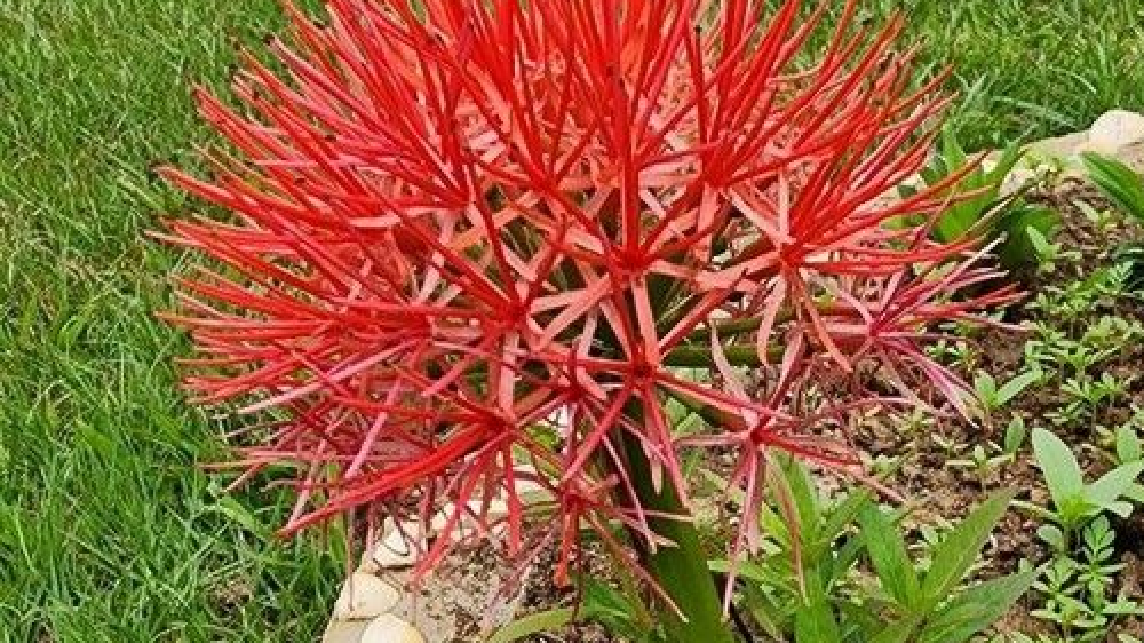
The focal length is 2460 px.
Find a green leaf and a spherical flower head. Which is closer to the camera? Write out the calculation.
Green leaf: at (973, 609), depth ≈ 81.3 cm
Spherical flower head: at (568, 220), depth ≈ 60.2 cm
Compare the depths: 60.2 < 81.3
Closer: spherical flower head
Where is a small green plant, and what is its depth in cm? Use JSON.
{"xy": [863, 612], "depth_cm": 82.4}
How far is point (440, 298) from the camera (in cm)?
61.5
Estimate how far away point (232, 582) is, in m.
1.04
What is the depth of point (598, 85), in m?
0.60
